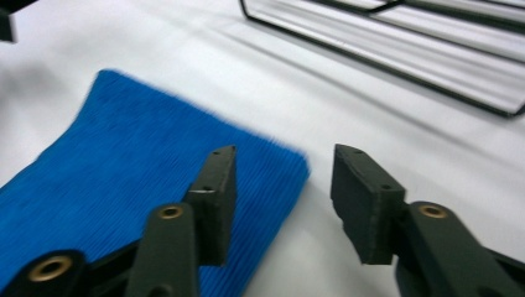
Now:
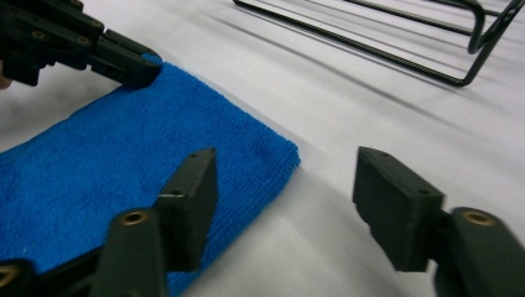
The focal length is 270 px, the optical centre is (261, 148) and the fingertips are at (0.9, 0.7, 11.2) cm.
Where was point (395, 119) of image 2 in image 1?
[438, 154]
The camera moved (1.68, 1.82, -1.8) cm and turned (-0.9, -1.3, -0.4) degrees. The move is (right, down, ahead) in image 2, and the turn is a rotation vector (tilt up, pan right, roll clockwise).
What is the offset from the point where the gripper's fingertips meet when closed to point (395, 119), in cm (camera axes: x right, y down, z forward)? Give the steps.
In image 1: (438, 154)
Lens distortion: small
Without the rotation = (438, 154) rotated by (0.9, 1.3, 0.4) degrees = (447, 151)
Disparity in x = 447 - 395 = 52 px
Pixels from centre = 447 - 261 = 186 px
Depth = (focal length * move right - pixels from centre * move ahead) / disparity = (270 * 1.68 - 186 * (-1.8)) / 52 = (453.6 - (-334.8)) / 52 = 788.4 / 52 = 15.2 cm
Right of the camera = (x - centre x) * depth / focal length = (395 - 261) * 15.2 / 270 = 7.5 cm
Down from the camera = (y - centre y) * depth / focal length = (119 - 148) * 15.2 / 270 = -1.6 cm
From the fingertips = (right, down, depth) - fingertips = (7.5, -1.6, 15.2) - (0.9, 0.7, 11.2) = (6.6, -2.3, 4.0) cm
Between the fingers? no
